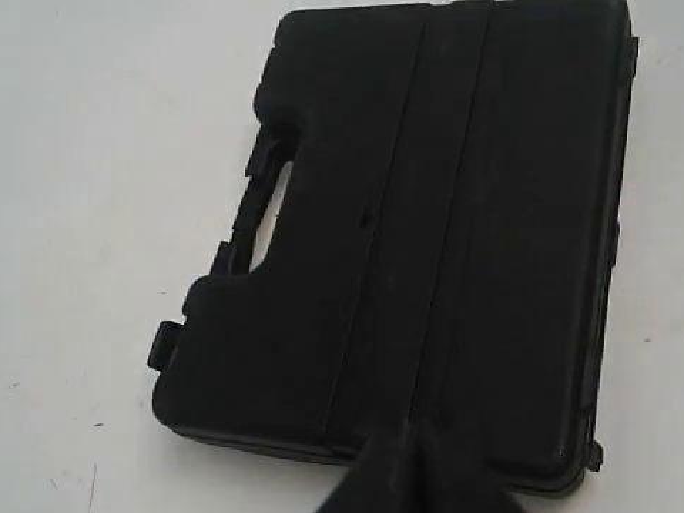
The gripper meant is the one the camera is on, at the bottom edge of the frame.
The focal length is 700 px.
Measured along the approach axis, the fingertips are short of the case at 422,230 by 25 centimeters.
